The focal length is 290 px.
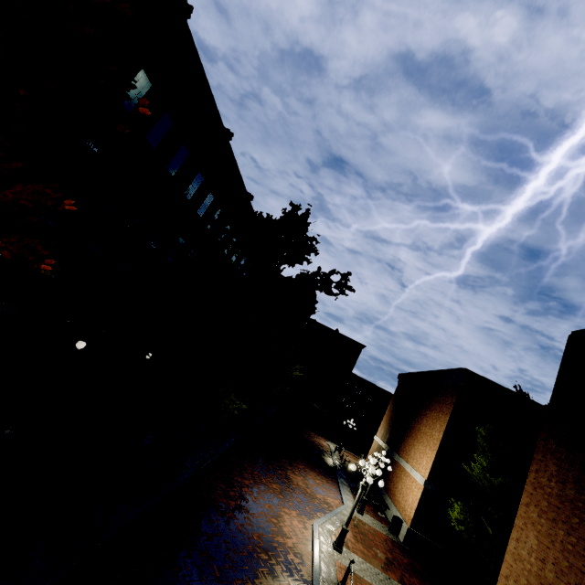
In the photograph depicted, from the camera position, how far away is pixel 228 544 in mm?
8914

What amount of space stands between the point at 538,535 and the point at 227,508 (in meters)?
10.2

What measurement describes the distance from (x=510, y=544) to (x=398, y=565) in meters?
5.73

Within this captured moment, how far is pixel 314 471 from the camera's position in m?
20.9

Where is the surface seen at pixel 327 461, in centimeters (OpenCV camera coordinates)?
(310, 1487, 2580)

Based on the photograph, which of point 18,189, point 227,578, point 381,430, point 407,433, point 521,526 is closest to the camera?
point 18,189

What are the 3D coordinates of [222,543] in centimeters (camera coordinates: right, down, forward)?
(-211, 757, 883)

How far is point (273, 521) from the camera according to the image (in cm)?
1154

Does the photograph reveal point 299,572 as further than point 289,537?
No

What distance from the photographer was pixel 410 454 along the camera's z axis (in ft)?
66.9

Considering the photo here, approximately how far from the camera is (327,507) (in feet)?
51.6

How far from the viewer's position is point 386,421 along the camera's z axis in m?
29.4

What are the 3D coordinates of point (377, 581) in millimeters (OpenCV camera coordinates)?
(3171, 10849, 10969)

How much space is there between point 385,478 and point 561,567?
53.4ft

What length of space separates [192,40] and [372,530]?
2332 centimetres

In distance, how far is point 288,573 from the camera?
9070 millimetres

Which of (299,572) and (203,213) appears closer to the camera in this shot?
(299,572)

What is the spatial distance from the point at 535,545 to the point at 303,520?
832cm

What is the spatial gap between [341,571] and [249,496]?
429 centimetres

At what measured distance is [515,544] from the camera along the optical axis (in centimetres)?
973

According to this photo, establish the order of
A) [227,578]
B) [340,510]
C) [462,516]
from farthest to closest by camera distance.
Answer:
[340,510] > [462,516] > [227,578]

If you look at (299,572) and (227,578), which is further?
(299,572)

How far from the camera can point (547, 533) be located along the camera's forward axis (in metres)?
8.87
